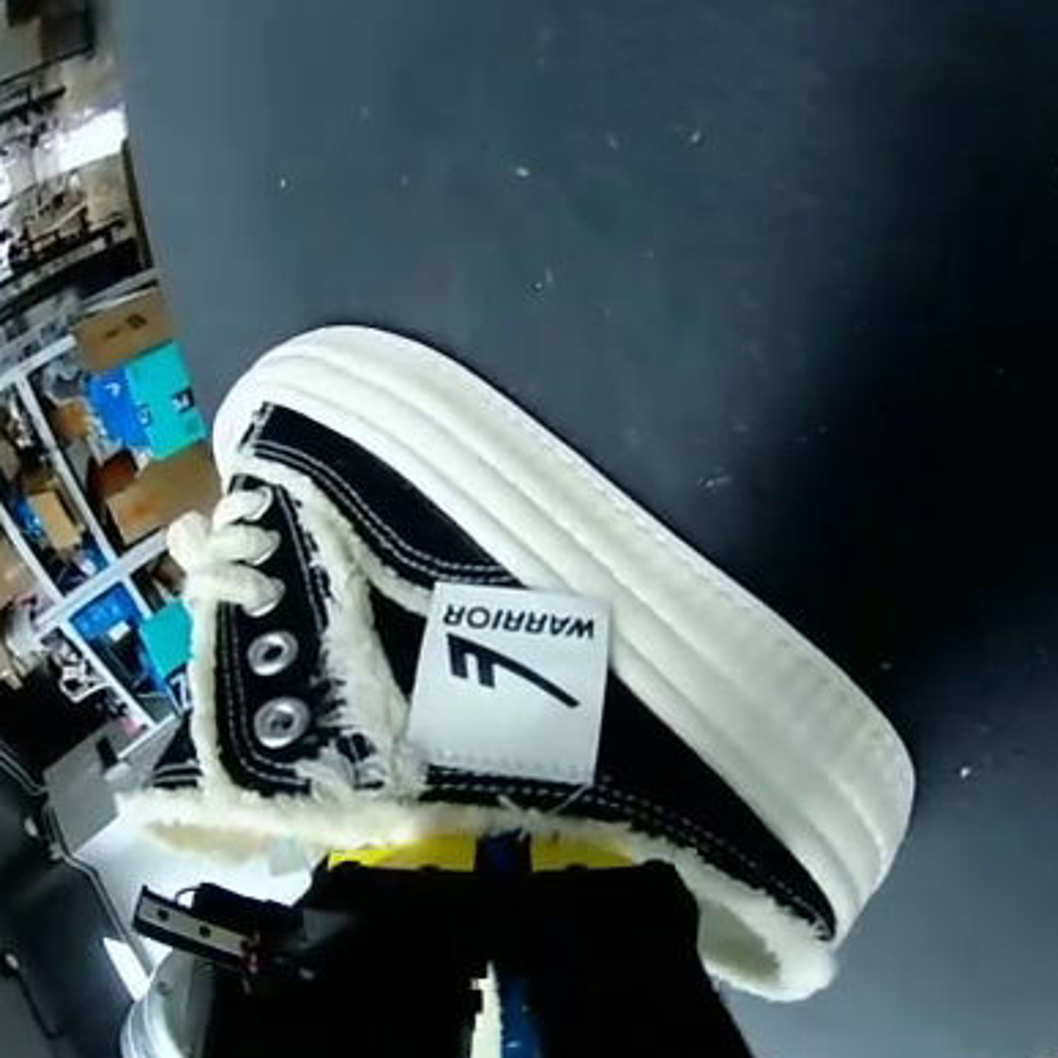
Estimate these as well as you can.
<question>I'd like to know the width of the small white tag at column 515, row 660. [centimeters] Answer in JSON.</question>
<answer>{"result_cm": 3}</answer>
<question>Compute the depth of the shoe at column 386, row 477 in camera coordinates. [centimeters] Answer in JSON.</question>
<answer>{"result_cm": 13}</answer>
